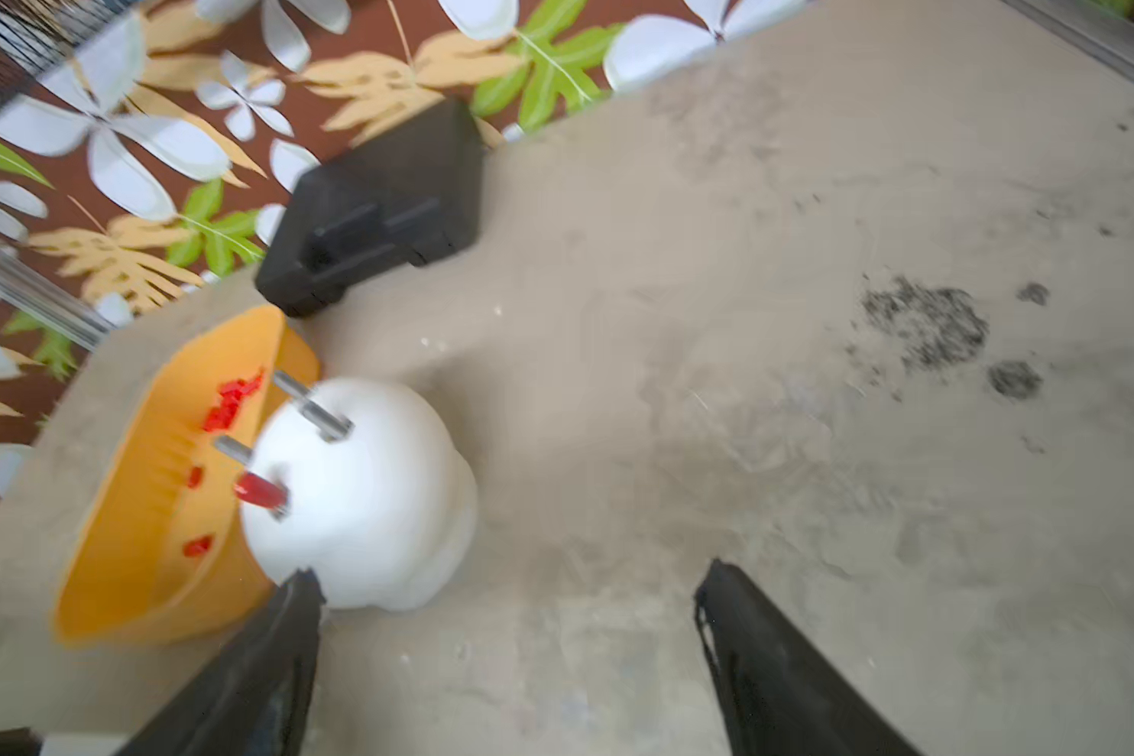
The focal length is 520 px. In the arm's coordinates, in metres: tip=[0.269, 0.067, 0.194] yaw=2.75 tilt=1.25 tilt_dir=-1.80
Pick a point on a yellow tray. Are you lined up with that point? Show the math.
Yellow tray: at (199, 601)
Going straight down, the gripper lands at: (710, 725)
Error right in the picture ~ -0.286 m
Error up in the picture ~ 0.065 m
Picture right, in the arm's axes = (cos(yaw), sin(yaw)) = (cos(2.75), sin(2.75)) = (-0.924, 0.382)
Picture up, in the arm's axes = (-sin(yaw), cos(yaw)) = (-0.382, -0.924)
Move = error right * picture right + error up * picture up = -0.286 * (-0.924, 0.382) + 0.065 * (-0.382, -0.924) = (0.239, -0.169) m
Target = tip + move = (0.269, 0.067) + (0.239, -0.169) = (0.508, -0.102) m
Length of the move = sqrt(0.239**2 + (-0.169)**2) = 0.293 m
Lined up (within 0.02 m)? 0.293 >= 0.02, so no
